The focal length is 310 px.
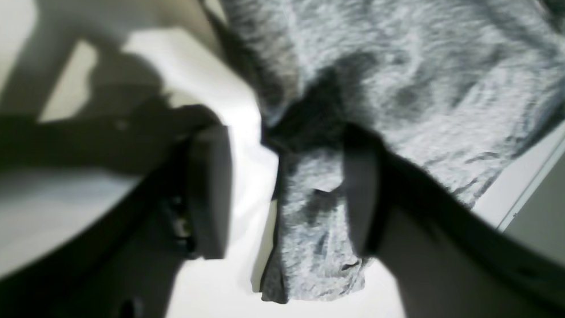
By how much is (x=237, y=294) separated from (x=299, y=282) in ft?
0.123

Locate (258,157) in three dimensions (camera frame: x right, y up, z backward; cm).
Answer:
(-0.9, 0.1, -11.7)

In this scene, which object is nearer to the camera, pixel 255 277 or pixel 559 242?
pixel 255 277

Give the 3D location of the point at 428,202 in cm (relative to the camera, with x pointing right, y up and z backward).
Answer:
(3.4, -1.0, -7.2)

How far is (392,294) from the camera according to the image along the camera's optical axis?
37.9cm

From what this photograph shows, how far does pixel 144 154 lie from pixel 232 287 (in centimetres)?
10.7

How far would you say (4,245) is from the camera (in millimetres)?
91

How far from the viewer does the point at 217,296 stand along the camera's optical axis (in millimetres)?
173

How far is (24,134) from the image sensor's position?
3.07 inches

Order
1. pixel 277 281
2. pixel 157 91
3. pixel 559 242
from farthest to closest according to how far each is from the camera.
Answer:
1. pixel 559 242
2. pixel 277 281
3. pixel 157 91

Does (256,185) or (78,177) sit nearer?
(78,177)

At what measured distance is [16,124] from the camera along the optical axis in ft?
0.249

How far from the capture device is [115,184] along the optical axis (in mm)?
100

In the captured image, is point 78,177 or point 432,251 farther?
point 78,177

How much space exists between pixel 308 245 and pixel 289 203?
0.038 meters

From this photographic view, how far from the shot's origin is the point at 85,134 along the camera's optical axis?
86 millimetres

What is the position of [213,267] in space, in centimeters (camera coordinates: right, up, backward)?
(-3.4, -5.3, -15.6)

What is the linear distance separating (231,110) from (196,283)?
0.318ft

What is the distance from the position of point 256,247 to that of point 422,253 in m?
0.107

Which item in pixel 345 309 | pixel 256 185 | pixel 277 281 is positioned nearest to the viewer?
pixel 256 185

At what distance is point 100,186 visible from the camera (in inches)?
3.84

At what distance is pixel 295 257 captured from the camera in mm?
169
